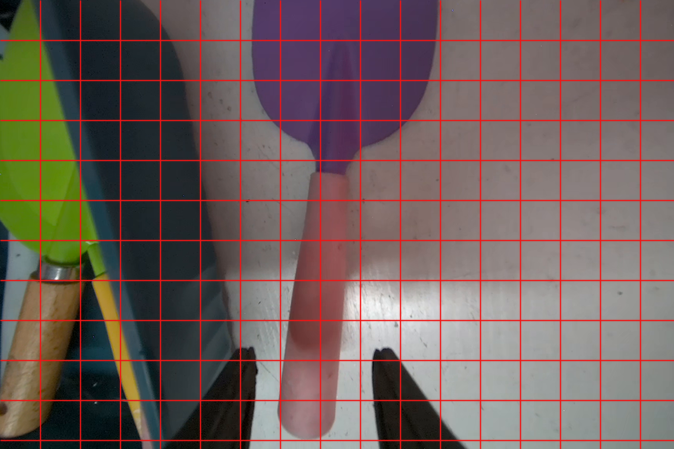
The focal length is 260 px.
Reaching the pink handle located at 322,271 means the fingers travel 0 centimeters to the right, 2 centimeters up and 2 centimeters forward.
